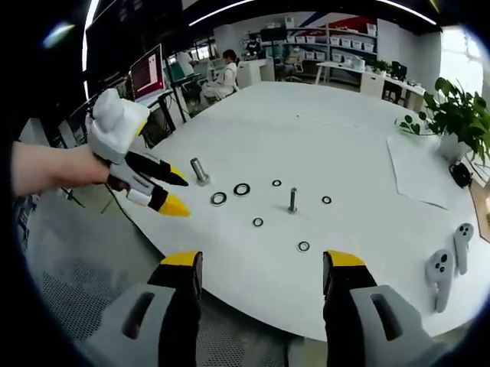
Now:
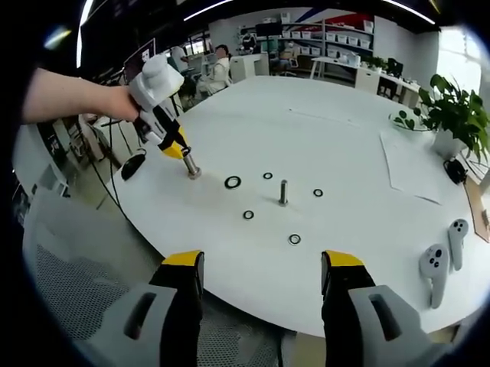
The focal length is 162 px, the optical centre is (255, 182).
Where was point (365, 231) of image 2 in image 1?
[372, 237]
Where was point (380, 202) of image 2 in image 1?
[387, 209]
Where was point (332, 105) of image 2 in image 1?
[339, 111]
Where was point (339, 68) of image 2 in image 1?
[344, 72]
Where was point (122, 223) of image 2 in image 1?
[128, 227]
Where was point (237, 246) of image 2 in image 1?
[246, 253]
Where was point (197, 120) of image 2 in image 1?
[205, 127]
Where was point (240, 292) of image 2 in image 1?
[249, 298]
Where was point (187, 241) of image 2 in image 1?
[195, 248]
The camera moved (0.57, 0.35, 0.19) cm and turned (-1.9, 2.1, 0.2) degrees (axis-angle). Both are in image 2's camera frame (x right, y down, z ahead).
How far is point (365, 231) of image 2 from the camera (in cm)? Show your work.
Same point in image 1: (372, 237)
Lens distortion: too large to triangulate
Depth by eye ≈ 23.0 cm
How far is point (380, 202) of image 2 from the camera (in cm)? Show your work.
Same point in image 1: (387, 209)
Lens distortion: too large to triangulate
Depth by eye ≈ 26.0 cm
